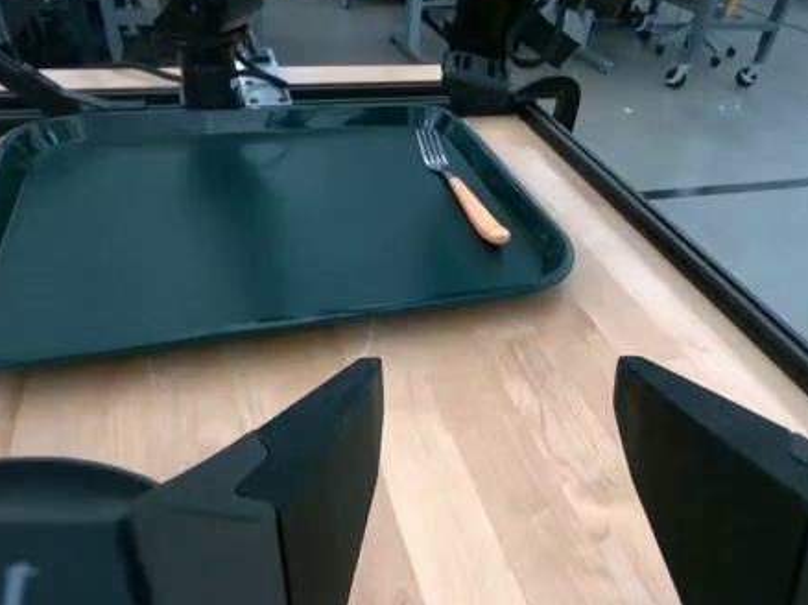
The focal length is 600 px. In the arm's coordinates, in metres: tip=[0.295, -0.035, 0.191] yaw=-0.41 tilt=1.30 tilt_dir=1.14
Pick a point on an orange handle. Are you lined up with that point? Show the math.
Orange handle: pixel (493, 231)
Going straight down, the gripper lands: below the image
Offset right in the image ≈ 0.048 m
Offset up in the image ≈ 0.339 m
Image right, in the arm's axes = (cos(yaw), sin(yaw)) = (cos(-0.41), sin(-0.41)) = (0.917, -0.399)
Image up, in the arm's axes = (-sin(yaw), cos(yaw)) = (0.399, 0.917)
Move = offset right × image right + offset up × image up = 0.048 × (0.917, -0.399) + 0.339 × (0.399, 0.917) = (0.179, 0.292) m
Goal = tip + move = (0.295, -0.035) + (0.179, 0.292) = (0.474, 0.257) m
Length of the move = √(0.179² + 0.292²) = 0.342 m
Lined up (within 0.02 m)? 0.342 ≥ 0.02, so no
